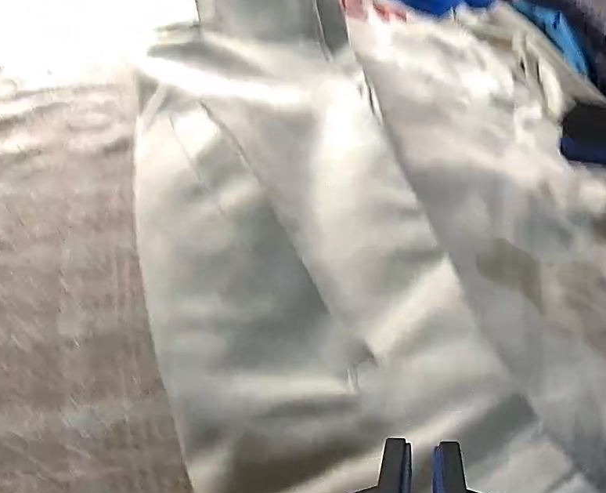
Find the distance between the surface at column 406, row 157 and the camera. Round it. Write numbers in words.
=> thirty-two centimetres
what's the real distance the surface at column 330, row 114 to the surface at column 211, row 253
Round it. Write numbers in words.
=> fourteen centimetres
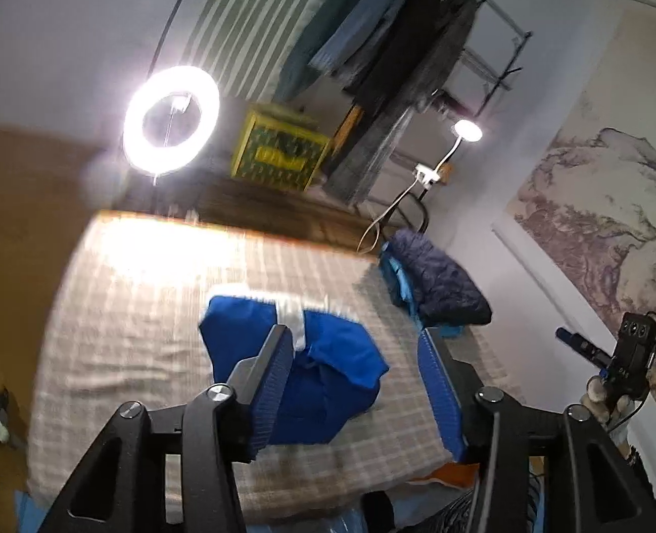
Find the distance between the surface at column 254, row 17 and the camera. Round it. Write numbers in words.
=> eighty centimetres
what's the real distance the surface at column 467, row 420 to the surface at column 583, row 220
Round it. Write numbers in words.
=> one hundred fifty-three centimetres
